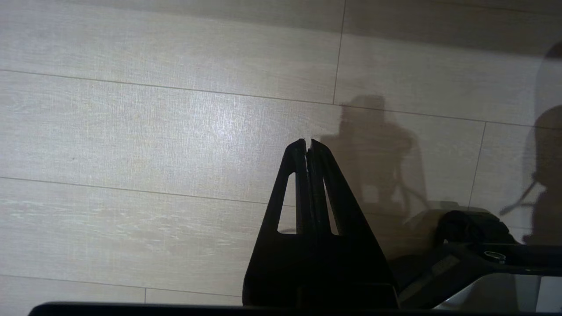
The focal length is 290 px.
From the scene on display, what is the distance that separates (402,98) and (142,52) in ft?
1.552

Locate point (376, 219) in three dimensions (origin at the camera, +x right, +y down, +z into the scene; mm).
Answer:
(181, 115, 548)

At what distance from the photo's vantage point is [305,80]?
0.511 meters

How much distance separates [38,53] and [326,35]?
1.681 feet

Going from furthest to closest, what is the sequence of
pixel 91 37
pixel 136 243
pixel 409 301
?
pixel 136 243
pixel 91 37
pixel 409 301

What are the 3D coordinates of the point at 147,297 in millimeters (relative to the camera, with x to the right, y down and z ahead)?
(-268, 274, 563)

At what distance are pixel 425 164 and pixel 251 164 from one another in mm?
326

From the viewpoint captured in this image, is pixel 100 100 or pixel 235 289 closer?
pixel 100 100

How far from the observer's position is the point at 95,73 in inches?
19.97

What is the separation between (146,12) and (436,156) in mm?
583

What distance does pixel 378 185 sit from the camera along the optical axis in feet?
1.769

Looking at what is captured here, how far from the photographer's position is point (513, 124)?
1.719ft

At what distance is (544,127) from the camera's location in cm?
52.5

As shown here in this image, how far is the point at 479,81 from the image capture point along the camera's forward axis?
513mm

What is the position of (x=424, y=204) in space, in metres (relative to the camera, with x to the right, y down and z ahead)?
(0.273, 0.085, 0.545)

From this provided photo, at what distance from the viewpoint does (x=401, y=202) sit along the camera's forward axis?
0.544m

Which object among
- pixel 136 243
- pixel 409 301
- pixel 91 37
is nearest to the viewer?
pixel 409 301

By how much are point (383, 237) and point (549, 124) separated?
14.51 inches

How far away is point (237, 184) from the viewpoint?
1.758 ft

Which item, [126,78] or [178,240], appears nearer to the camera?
[126,78]

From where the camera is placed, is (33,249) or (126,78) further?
(33,249)

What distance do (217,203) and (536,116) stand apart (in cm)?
61.4

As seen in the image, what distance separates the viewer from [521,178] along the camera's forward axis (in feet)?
1.764
